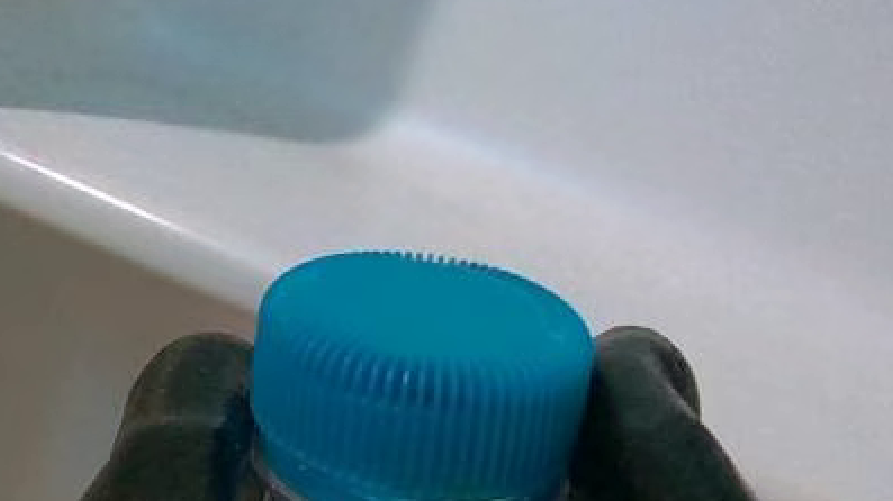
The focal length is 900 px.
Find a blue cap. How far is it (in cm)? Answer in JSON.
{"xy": [419, 392], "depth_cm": 6.9}
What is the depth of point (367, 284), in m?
0.082
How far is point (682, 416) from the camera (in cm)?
7.7
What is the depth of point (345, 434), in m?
0.072
